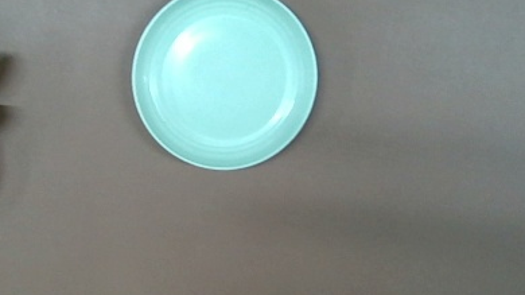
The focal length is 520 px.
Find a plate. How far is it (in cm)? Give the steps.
Position in the image: (224, 66)
Edge pixels: (132, 76), (317, 76)
Apparent size = 317 - 132 = 185 px
Real size ~ 19.9 cm
Distance = focal length * real size / apparent size = 520 * 19.9 / 185 = 55.9 cm
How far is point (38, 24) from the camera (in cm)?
58.5
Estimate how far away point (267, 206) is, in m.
0.62
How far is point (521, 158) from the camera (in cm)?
59.0
